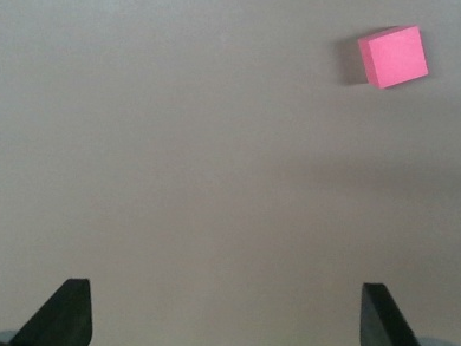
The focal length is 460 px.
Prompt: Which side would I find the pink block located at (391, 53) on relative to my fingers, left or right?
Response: Right.

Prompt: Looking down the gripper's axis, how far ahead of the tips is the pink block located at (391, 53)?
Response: 38.2 centimeters.

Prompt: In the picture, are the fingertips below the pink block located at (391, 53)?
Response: Yes.

